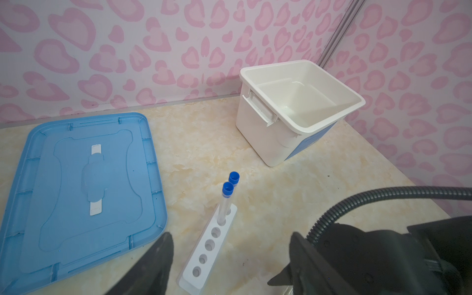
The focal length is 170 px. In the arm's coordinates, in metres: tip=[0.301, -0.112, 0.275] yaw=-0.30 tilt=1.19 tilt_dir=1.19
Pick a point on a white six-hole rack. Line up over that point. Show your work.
White six-hole rack: pixel (209, 251)
Where the gripper would land: (198, 280)
Gap right in the image ≈ 0.014 m
Gap up in the image ≈ 0.037 m
Image right, in the arm's axes = (cos(yaw), sin(yaw)) = (cos(-0.30), sin(-0.30)) = (0.955, -0.296)
Image up, in the arm's axes = (-sin(yaw), cos(yaw)) = (0.296, 0.955)
Move = gap right · image right + gap up · image up = 0.014 · (0.955, -0.296) + 0.037 · (0.296, 0.955) = (0.024, 0.031) m
New position = tip + move = (0.301, -0.112) + (0.024, 0.031) = (0.325, -0.081) m
Length of the move = √(0.024² + 0.031²) = 0.039 m
Lined up already (within 0.02 m)? 0.039 ≥ 0.02, so no
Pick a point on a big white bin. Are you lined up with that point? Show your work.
Big white bin: pixel (257, 143)
Where the gripper would land: (198, 280)
Gap right in the image ≈ 0.134 m
Gap up in the image ≈ 0.295 m
Image right, in the arm's axes = (cos(yaw), sin(yaw)) = (cos(-0.30), sin(-0.30)) = (0.955, -0.296)
Image up, in the arm's axes = (-sin(yaw), cos(yaw)) = (0.296, 0.955)
Move = gap right · image right + gap up · image up = 0.134 · (0.955, -0.296) + 0.295 · (0.296, 0.955) = (0.215, 0.242) m
New position = tip + move = (0.301, -0.112) + (0.215, 0.242) = (0.516, 0.130) m
Length of the move = √(0.215² + 0.242²) = 0.324 m
Lined up (within 0.02 m)? 0.324 ≥ 0.02, so no
